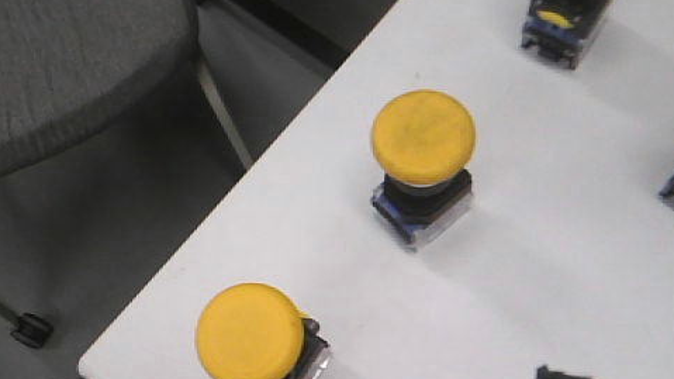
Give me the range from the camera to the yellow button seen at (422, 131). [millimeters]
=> 254
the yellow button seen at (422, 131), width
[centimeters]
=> 3.7
